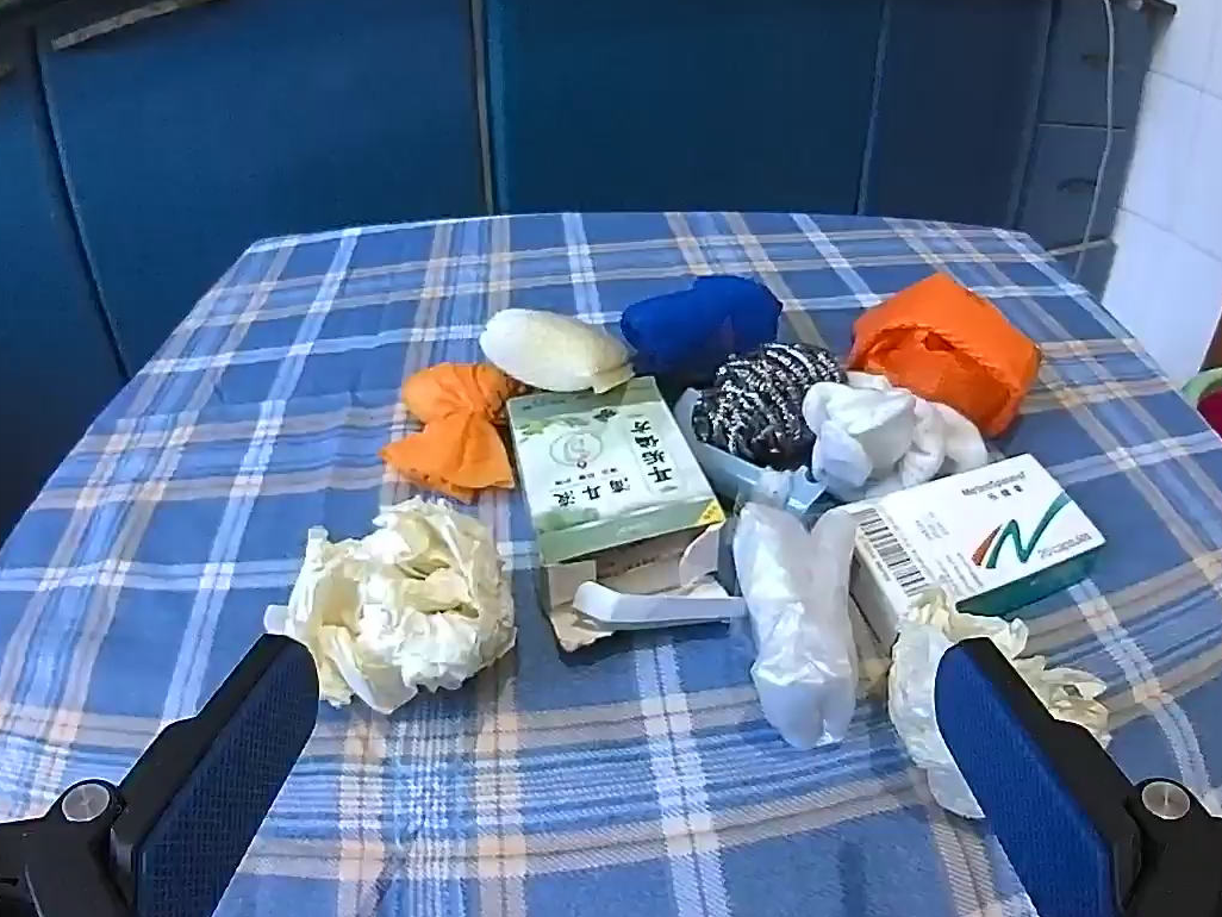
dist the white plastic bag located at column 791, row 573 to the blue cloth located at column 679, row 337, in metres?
0.126 metres

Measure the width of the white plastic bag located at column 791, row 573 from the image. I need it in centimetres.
2.6 centimetres

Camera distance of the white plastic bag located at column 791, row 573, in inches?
7.7 inches

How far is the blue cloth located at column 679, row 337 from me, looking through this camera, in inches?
11.5 inches

